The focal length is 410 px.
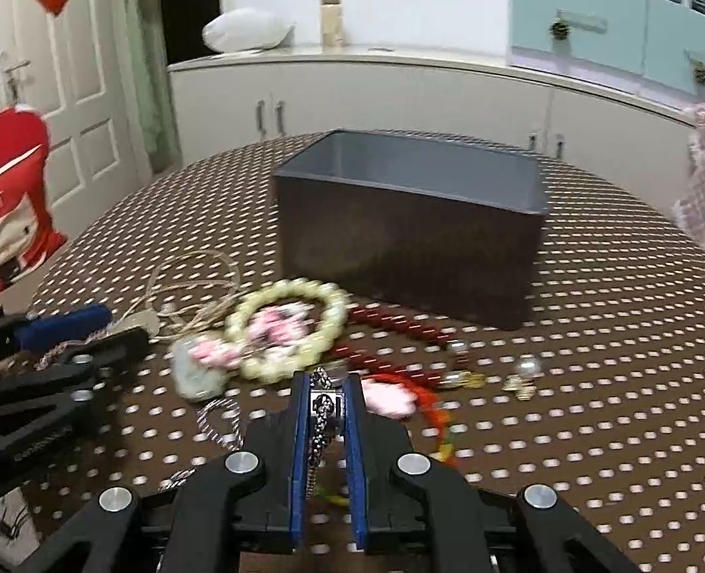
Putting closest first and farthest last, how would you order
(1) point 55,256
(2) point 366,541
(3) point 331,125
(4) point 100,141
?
(2) point 366,541, (1) point 55,256, (3) point 331,125, (4) point 100,141

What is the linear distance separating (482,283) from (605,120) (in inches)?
34.78

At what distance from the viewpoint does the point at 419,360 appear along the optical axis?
189 mm

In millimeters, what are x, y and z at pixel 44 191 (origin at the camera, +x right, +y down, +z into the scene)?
(-732, -229, 759)

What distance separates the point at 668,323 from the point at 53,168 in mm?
2057

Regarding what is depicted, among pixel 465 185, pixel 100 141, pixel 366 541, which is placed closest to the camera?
pixel 366 541

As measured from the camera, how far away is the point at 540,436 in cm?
15.3

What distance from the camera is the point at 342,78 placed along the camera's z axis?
0.966 metres

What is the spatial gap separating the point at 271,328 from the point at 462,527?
0.144 meters

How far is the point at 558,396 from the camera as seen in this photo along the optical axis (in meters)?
0.168

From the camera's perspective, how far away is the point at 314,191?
0.200 meters

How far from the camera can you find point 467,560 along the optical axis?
48 millimetres

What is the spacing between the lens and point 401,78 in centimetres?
91.7

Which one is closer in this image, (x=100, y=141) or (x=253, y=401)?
(x=253, y=401)

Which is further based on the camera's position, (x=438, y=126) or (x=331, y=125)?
(x=331, y=125)

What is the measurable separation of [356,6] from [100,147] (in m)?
1.445

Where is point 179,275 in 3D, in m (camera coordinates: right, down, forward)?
(-0.109, -0.007, 0.244)

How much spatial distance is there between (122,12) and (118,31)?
0.119 m

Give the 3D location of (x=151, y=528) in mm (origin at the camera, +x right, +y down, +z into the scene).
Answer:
(-34, 42, 56)

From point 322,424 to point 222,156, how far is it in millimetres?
404

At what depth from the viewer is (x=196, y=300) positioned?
22.5cm

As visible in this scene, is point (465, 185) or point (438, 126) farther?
point (438, 126)

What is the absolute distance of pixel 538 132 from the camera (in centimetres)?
86.4
